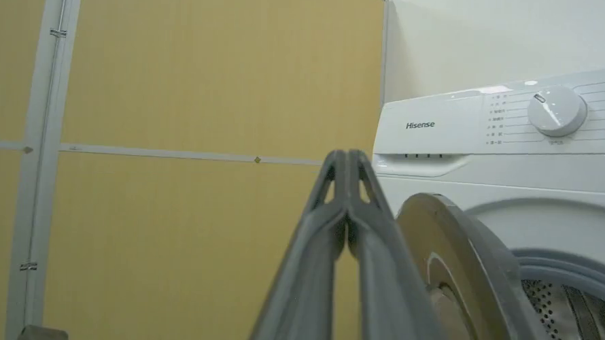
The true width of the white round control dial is 60 mm.
